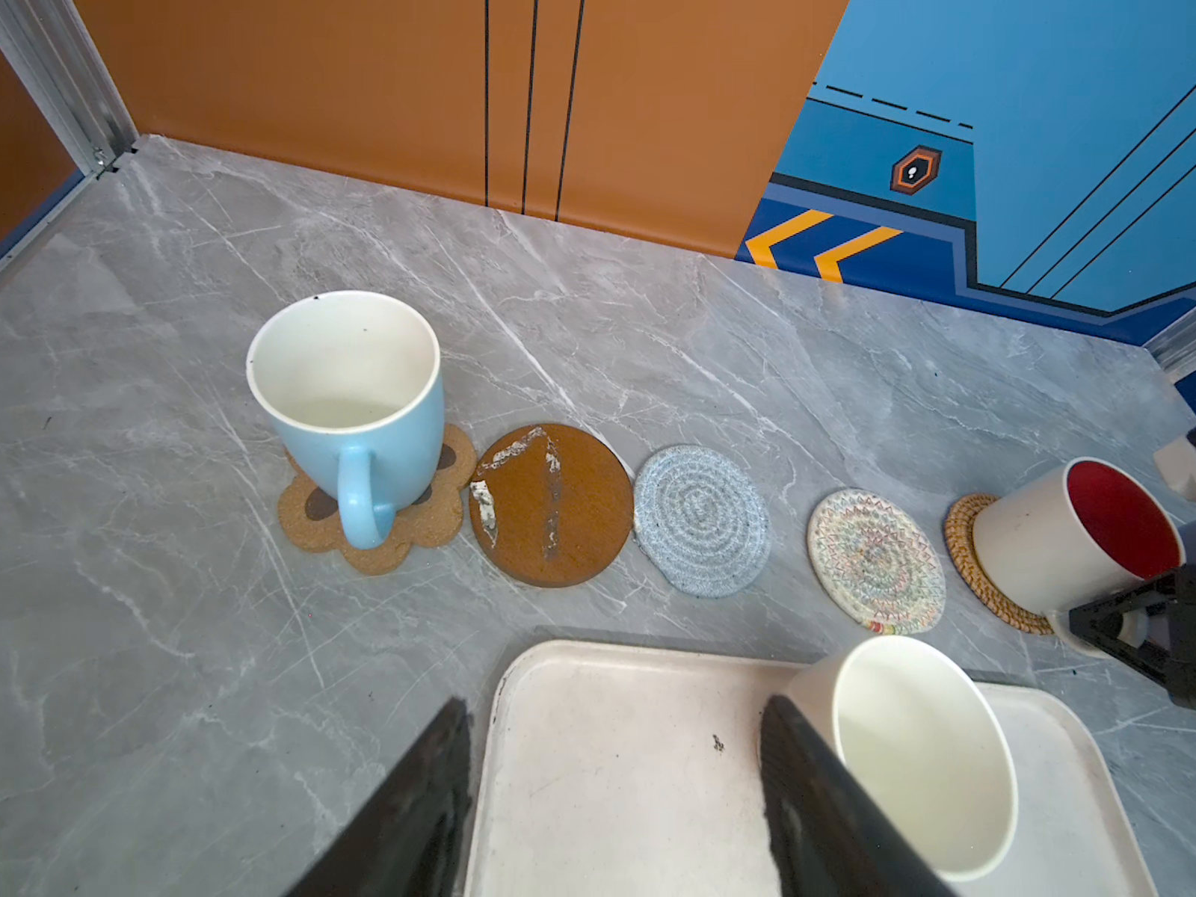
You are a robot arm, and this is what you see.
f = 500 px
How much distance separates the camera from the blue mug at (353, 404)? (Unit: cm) Close to 30.2 cm.
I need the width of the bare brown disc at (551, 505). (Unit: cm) Around 10.8 cm, I'd say.
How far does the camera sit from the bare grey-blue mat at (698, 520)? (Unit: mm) Roughly 354 mm.
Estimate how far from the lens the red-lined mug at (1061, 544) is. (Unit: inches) It's roughly 12.8 in from the lens.
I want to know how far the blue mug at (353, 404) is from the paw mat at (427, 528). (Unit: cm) 8.2 cm or so.
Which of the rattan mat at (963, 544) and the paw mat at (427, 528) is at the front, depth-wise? The nearer one is the paw mat.
